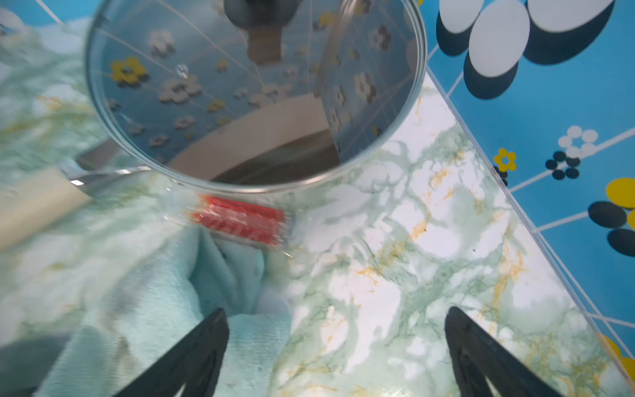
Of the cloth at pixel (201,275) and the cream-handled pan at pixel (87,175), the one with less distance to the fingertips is the cloth.
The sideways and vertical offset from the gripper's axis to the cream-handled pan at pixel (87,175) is 18.1 cm left and 2.6 cm up.
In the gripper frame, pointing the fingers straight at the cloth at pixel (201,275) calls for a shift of 12.4 cm left and 7.2 cm down.
